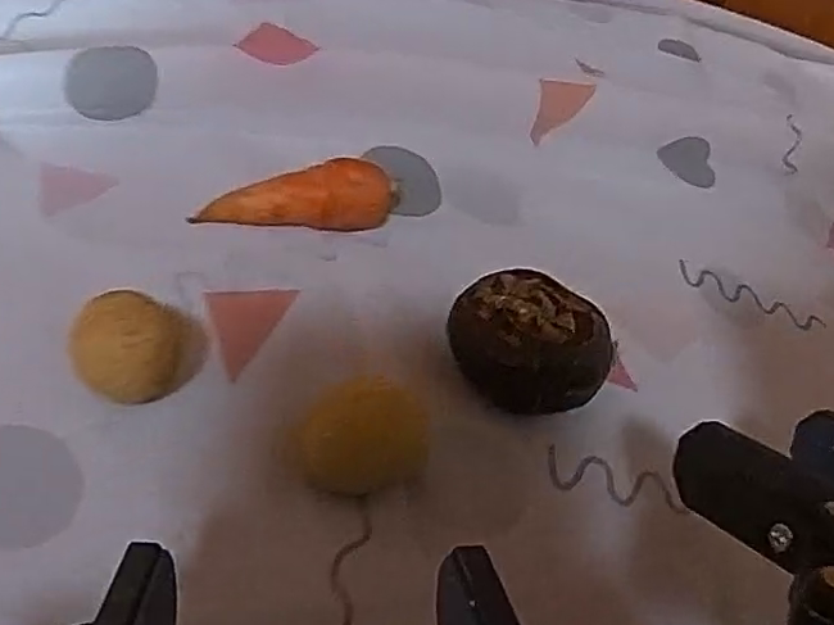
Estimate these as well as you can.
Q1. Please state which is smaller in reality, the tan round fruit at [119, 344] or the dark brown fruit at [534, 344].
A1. tan round fruit

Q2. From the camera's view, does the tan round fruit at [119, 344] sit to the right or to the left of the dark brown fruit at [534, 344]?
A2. left

